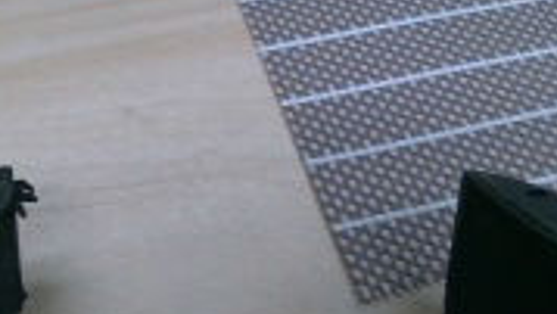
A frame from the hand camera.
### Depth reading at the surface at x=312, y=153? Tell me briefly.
Estimated at 0.119 m.

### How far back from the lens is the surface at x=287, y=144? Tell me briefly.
Approximately 0.120 m.

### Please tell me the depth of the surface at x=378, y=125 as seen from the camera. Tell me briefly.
Approximately 0.124 m.

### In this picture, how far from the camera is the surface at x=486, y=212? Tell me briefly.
The camera is 0.087 m from the surface at x=486, y=212.

